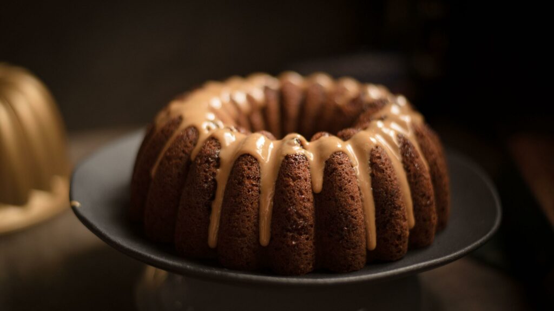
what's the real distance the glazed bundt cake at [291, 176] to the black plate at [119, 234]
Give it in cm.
roughly 12.8 centimeters

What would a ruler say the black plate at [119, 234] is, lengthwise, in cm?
roughly 30.8 centimeters

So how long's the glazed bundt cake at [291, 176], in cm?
roughly 21.9 centimeters

